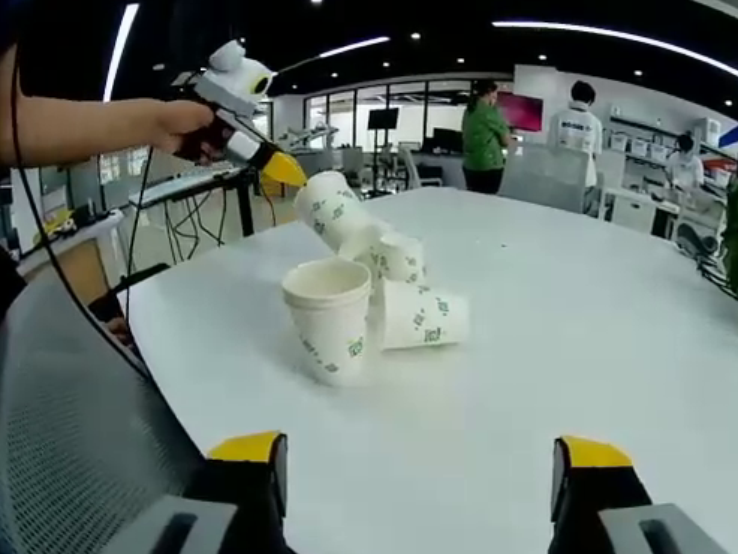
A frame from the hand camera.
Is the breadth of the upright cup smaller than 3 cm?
no
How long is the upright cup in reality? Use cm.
~11.1 cm
